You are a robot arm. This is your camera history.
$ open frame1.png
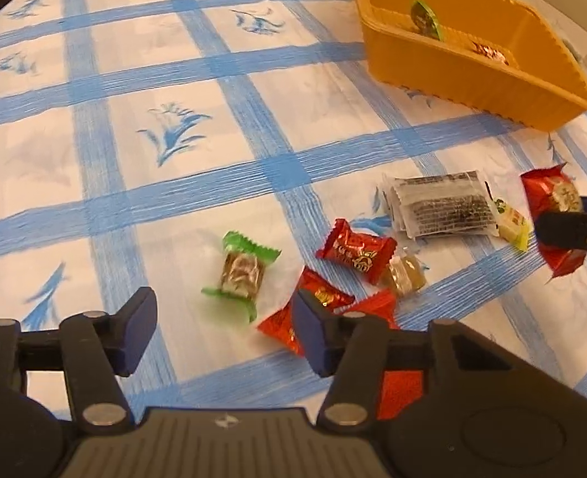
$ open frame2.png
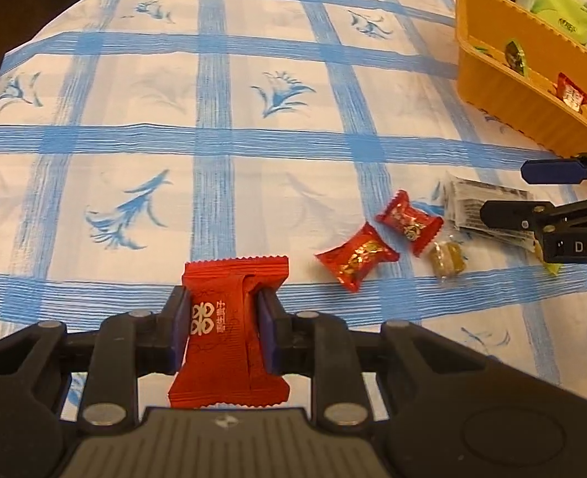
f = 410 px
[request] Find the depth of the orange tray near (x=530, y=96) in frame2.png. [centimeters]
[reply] About 31.7 cm from the camera.
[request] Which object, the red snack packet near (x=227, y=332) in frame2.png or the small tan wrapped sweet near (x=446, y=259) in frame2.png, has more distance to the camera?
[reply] The small tan wrapped sweet is the farther one.
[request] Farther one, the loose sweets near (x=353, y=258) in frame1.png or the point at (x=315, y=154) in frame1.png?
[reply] Looks like the point at (x=315, y=154) in frame1.png.
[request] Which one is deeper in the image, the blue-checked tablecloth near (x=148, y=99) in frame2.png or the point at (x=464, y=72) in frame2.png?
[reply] That would be the point at (x=464, y=72) in frame2.png.
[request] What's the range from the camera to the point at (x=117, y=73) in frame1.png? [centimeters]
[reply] Somewhere near 28.7 cm.
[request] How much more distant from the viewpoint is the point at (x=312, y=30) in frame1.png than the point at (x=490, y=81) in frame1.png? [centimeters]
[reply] I'd say 5.5 cm.
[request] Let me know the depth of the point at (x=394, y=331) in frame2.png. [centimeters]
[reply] Maybe 9.8 cm.
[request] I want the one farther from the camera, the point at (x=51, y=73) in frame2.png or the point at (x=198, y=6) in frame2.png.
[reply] The point at (x=198, y=6) in frame2.png sits farther back.
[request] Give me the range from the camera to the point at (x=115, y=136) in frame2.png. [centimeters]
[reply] The point at (x=115, y=136) in frame2.png sits about 26.5 cm away.
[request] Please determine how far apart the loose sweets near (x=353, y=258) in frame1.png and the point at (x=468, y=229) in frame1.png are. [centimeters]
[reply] My estimate is 9.2 cm.
